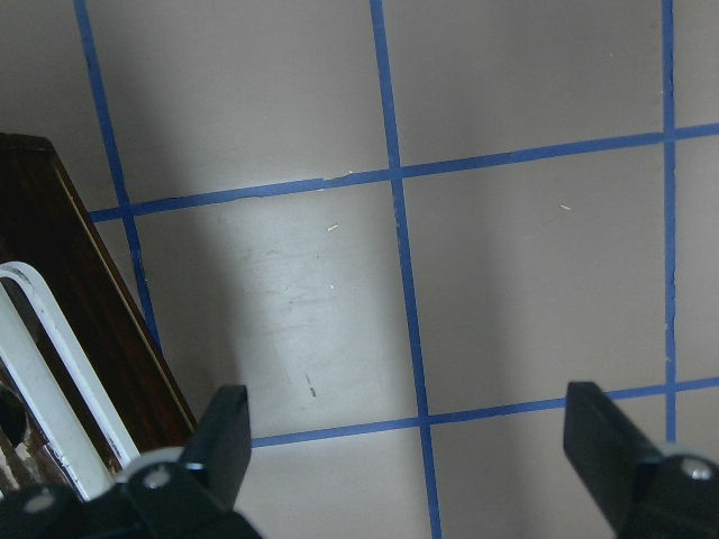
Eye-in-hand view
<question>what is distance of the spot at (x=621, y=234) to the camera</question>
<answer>46.8 cm</answer>
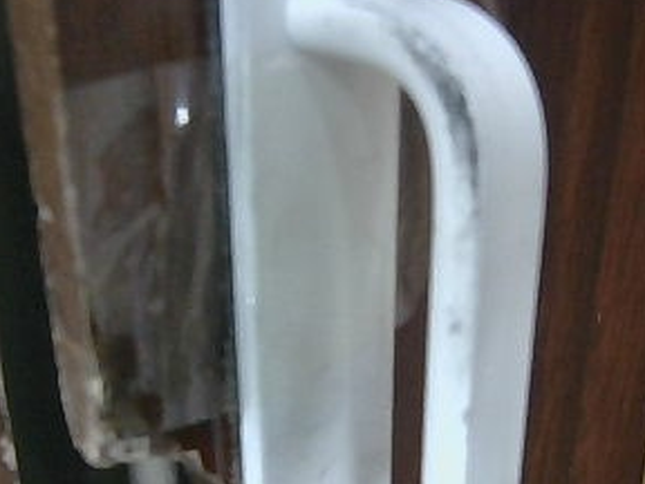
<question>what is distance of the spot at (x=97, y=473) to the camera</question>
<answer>15.8 cm</answer>
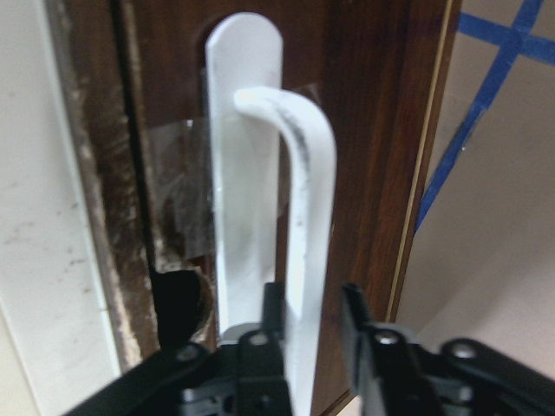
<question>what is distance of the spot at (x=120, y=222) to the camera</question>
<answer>11.8 cm</answer>
